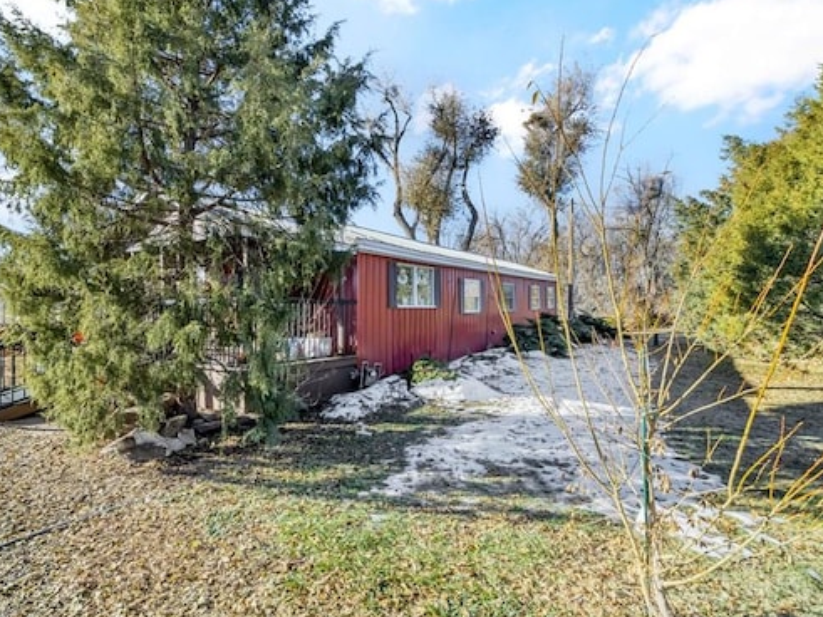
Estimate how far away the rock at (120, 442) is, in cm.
562.7
